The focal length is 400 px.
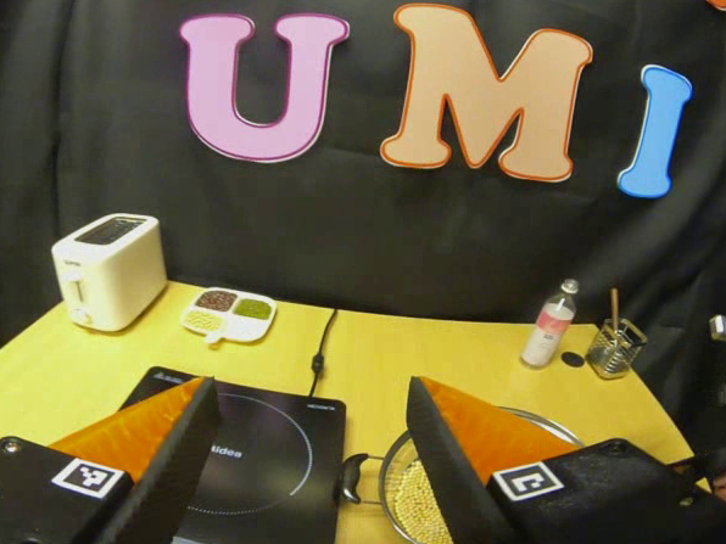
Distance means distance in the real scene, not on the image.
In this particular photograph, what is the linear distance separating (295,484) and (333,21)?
72.4 cm

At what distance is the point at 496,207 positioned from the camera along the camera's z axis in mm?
663

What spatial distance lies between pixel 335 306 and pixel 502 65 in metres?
0.594

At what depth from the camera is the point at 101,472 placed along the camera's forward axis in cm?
7.0

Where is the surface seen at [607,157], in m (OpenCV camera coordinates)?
(0.475, -0.221, 0.608)

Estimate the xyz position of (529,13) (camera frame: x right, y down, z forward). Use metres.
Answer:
(0.303, -0.469, 0.474)

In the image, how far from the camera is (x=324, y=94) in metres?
0.565

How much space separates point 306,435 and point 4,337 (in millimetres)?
708

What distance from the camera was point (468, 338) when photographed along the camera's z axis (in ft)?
2.387

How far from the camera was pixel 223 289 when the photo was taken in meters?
0.742

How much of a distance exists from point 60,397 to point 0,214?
1.435 ft

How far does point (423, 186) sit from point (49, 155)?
0.740 m

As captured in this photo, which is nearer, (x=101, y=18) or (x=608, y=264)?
(x=101, y=18)

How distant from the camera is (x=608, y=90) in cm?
53.7

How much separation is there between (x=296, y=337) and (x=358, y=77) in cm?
51.3

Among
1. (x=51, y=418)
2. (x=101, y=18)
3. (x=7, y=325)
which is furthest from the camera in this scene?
(x=7, y=325)

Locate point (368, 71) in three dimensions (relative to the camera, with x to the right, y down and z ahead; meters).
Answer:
(0.017, -0.362, 0.546)

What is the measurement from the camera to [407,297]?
76.5cm

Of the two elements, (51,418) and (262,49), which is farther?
(262,49)

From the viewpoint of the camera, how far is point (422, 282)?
0.747 metres

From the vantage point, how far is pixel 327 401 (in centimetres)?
48.2

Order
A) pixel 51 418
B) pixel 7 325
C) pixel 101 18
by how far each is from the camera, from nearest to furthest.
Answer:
pixel 51 418 < pixel 101 18 < pixel 7 325

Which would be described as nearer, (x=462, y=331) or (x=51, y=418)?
(x=51, y=418)
